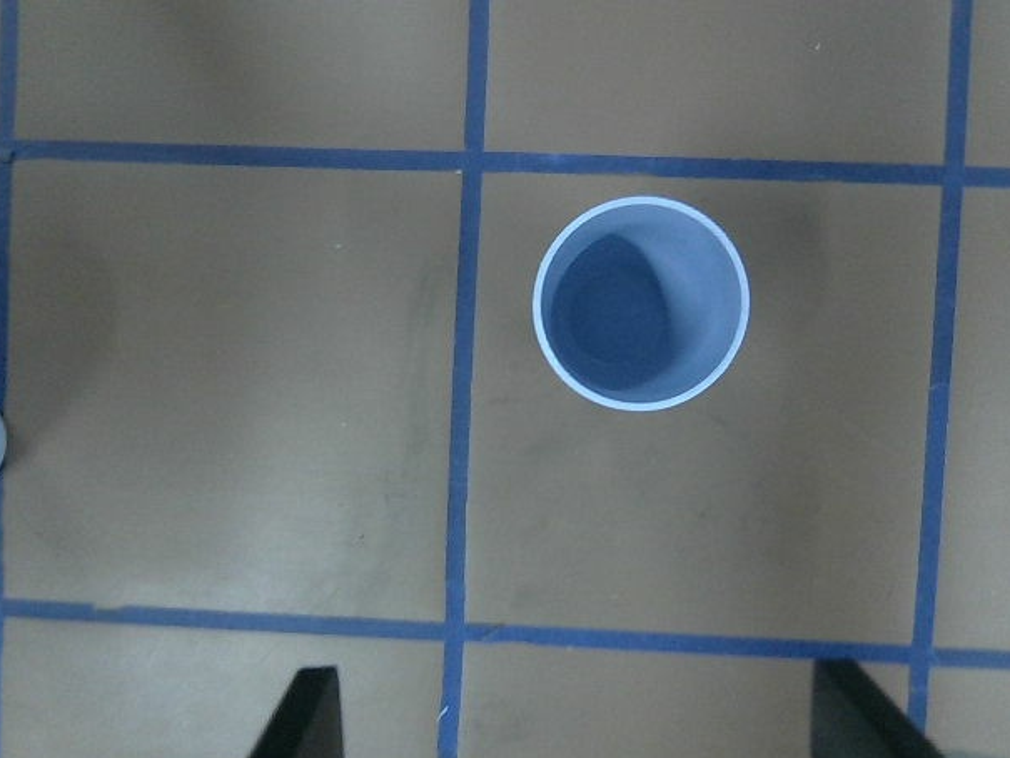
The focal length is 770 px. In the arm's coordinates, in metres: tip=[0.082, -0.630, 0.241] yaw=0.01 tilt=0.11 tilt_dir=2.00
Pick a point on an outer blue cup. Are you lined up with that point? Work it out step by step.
Outer blue cup: at (641, 282)
Spot straight below the gripper: (562, 519)
Gap right in the image ≈ 0.042 m
Gap up in the image ≈ 0.119 m
Image right, in the arm's axes = (cos(yaw), sin(yaw)) = (cos(0.01), sin(0.01)) = (1.000, 0.010)
Image up, in the arm's axes = (-sin(yaw), cos(yaw)) = (-0.010, 1.000)
Move = gap right · image right + gap up · image up = 0.042 · (1.000, 0.010) + 0.119 · (-0.010, 1.000) = (0.041, 0.119) m
Goal = tip + move = (0.082, -0.630) + (0.041, 0.119) = (0.123, -0.511) m
Distance to move = √(0.041² + 0.119²) = 0.126 m
Lined up (within 0.02 m)? 0.126 ≥ 0.02, so no
